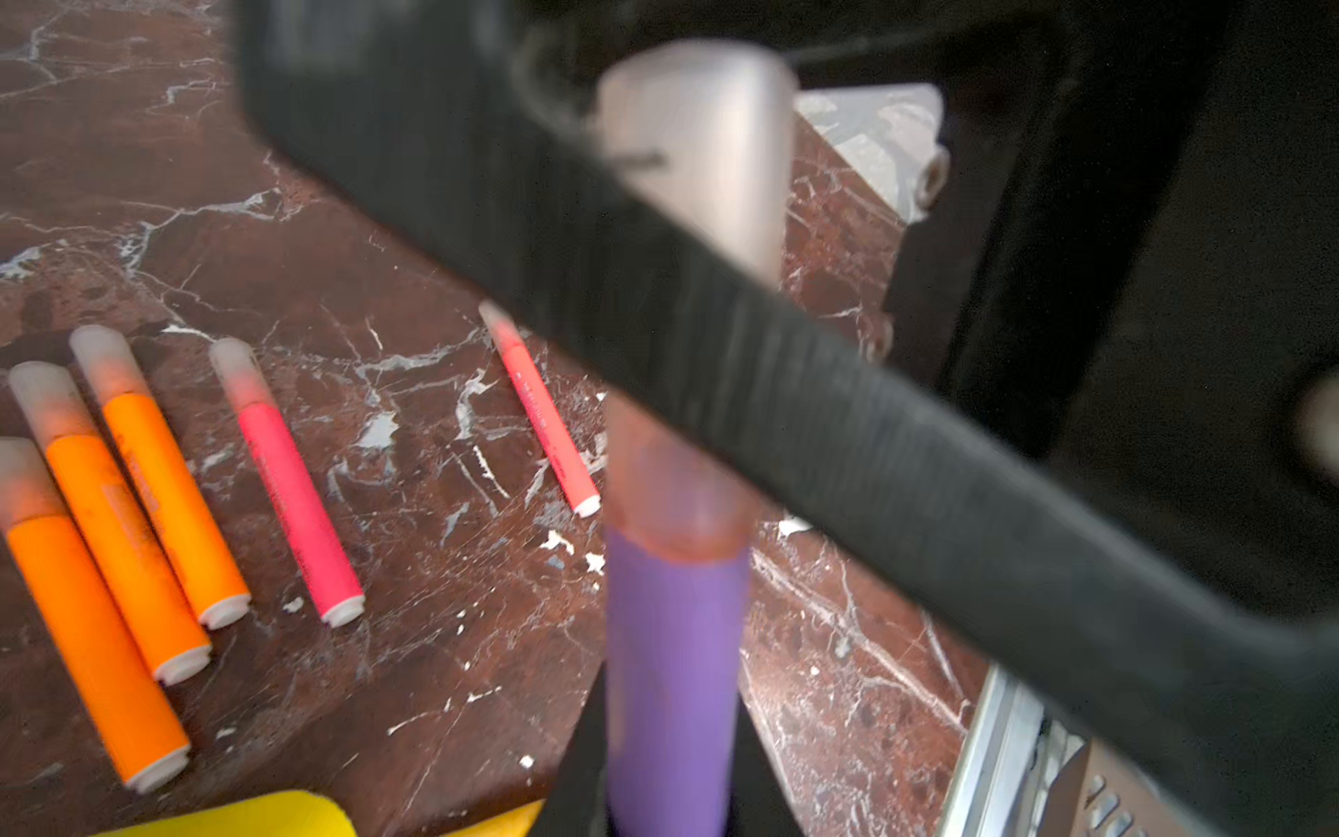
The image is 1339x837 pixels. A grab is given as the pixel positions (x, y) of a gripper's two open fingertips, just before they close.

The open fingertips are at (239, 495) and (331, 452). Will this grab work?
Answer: Yes

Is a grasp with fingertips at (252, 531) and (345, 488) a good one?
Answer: Yes

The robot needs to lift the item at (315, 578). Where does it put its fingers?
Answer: [[237, 499], [335, 460]]

